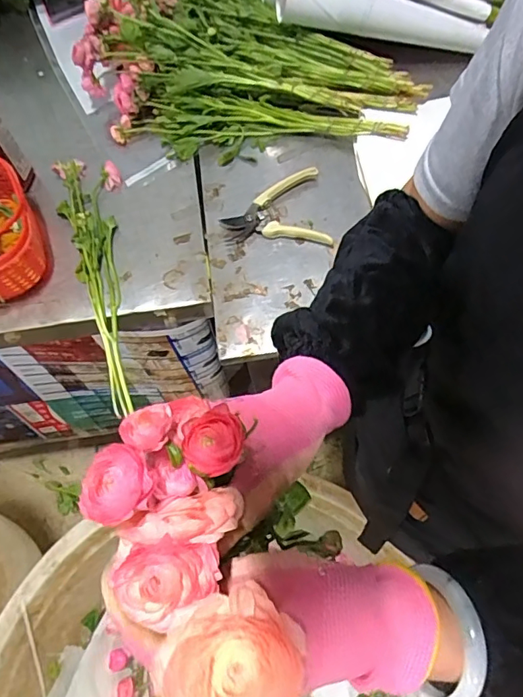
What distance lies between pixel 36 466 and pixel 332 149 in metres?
1.19

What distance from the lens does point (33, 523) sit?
138.6cm

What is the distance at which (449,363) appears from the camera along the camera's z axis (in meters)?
0.37

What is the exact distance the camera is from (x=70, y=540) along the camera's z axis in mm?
798

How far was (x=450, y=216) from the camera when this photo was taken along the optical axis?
352 mm

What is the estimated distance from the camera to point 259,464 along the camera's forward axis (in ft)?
0.82

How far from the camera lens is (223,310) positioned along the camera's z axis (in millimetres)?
697

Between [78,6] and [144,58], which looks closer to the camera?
[144,58]

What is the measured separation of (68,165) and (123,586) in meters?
0.77

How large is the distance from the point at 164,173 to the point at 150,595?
2.407 ft

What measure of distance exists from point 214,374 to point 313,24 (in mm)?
664

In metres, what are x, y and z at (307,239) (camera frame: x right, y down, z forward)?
(0.068, -0.161, 0.726)

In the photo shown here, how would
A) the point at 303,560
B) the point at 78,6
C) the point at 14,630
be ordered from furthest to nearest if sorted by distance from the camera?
the point at 78,6 → the point at 14,630 → the point at 303,560

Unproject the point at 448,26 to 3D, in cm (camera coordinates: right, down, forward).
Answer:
(32.5, -56.2, 83.8)

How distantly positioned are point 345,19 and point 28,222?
0.61m

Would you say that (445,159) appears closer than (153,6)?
Yes

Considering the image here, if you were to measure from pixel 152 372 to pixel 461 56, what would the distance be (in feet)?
2.59

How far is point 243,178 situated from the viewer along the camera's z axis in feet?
2.63

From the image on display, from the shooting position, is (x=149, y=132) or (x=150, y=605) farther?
(x=149, y=132)

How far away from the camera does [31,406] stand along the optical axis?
1114mm

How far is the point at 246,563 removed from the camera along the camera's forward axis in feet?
0.76

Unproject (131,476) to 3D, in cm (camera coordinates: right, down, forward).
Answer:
(-5.1, 5.0, 20.0)

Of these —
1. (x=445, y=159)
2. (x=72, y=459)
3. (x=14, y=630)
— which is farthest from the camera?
(x=72, y=459)
